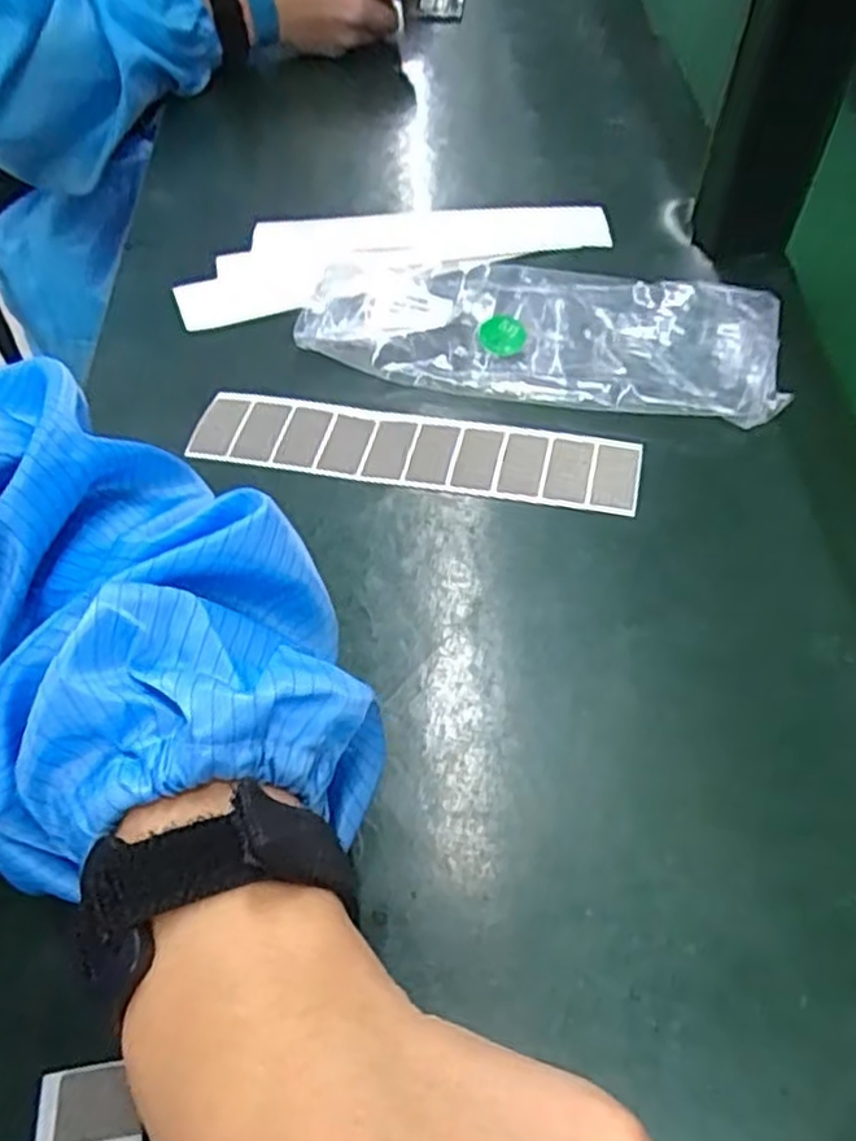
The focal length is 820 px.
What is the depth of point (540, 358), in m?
0.42
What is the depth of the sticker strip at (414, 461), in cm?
39.4
